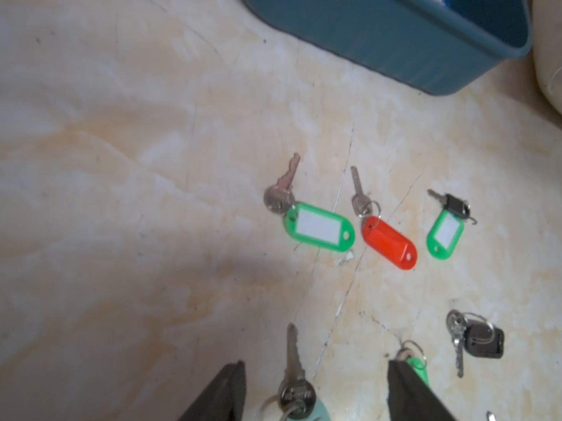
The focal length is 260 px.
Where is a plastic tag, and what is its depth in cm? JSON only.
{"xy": [317, 227], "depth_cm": 16.3}
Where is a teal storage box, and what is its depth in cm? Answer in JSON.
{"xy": [428, 44], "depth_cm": 18.6}
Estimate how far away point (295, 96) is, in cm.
18.1
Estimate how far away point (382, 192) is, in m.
0.196
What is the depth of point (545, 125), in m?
0.336
